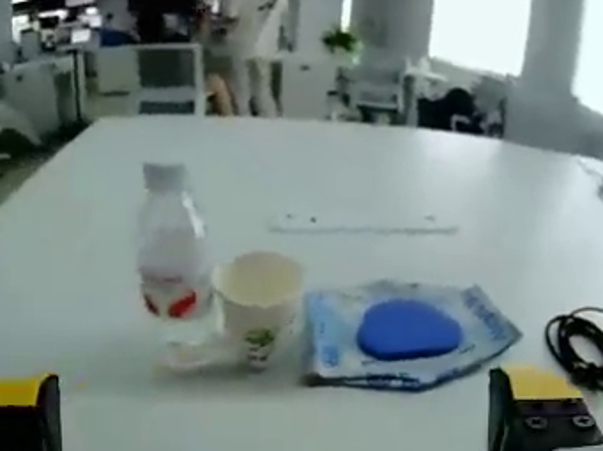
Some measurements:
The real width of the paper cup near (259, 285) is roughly 5.9 centimeters.
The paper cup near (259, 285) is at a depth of 28.9 centimeters.
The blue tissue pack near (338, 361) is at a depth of 30.2 centimeters.
